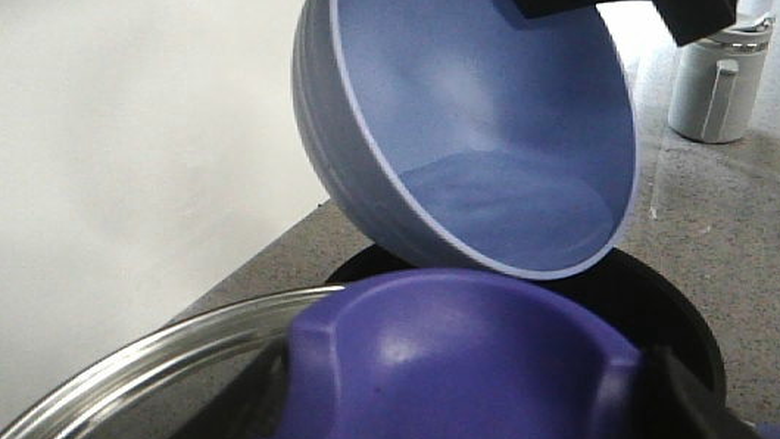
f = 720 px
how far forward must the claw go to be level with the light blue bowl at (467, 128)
~8.2 in
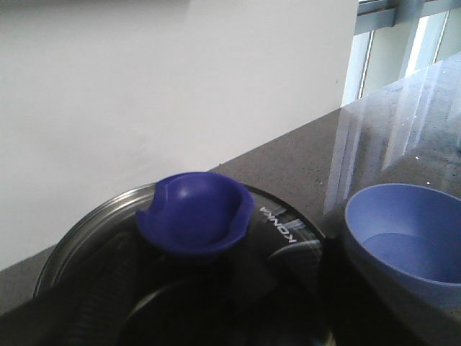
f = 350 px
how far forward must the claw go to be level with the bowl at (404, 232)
~10.3 in
